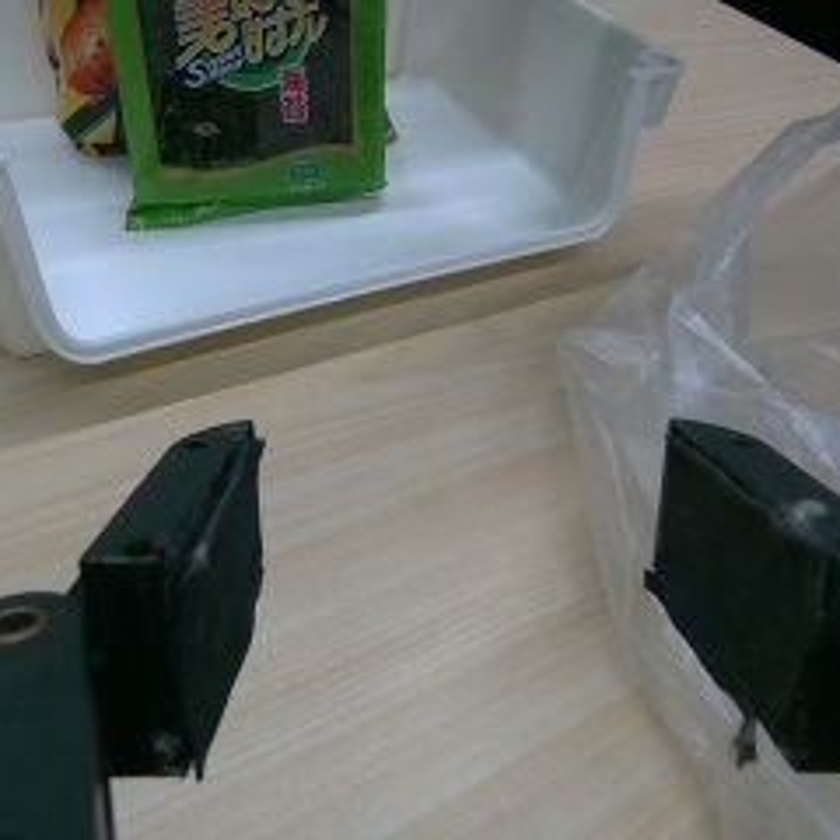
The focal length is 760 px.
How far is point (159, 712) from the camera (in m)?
0.072
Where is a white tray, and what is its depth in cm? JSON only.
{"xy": [530, 85], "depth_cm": 37.1}
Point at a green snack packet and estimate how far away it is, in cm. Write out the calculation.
Location: (250, 75)
Endpoints: (124, 115), (382, 107)
Span in the image = √((382 − 124)² + (115 − 107)²) = 258 px
True span ≈ 10.3 cm
Distance from the camera = focal length × true span ÷ span in the image = 760 × 10.3 ÷ 258 = 30.3 cm
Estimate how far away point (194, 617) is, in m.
0.075
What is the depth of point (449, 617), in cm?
21.1
